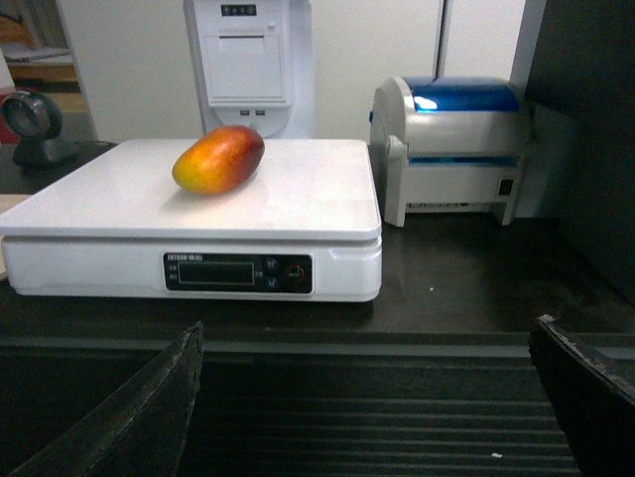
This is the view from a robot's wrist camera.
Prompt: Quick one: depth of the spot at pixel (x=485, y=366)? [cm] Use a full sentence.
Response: Judging by eye, the spot at pixel (x=485, y=366) is 38 cm from the camera.

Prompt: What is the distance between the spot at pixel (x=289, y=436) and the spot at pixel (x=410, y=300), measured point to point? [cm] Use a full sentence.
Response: In the real scene, the spot at pixel (x=289, y=436) and the spot at pixel (x=410, y=300) are separated by 19 cm, point to point.

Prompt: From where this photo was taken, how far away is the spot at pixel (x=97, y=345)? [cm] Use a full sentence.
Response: In camera coordinates, the spot at pixel (x=97, y=345) has a depth of 37 cm.

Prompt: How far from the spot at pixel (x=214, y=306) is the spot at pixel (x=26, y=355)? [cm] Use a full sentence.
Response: The spot at pixel (x=214, y=306) lies at a distance from the spot at pixel (x=26, y=355) of about 18 cm.

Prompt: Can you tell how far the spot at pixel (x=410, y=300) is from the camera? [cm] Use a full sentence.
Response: In this image, the depth of the spot at pixel (x=410, y=300) is roughly 40 cm.

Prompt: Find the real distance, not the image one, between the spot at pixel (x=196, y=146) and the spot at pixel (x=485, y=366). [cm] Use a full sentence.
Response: The spot at pixel (x=196, y=146) and the spot at pixel (x=485, y=366) are 35 cm apart.

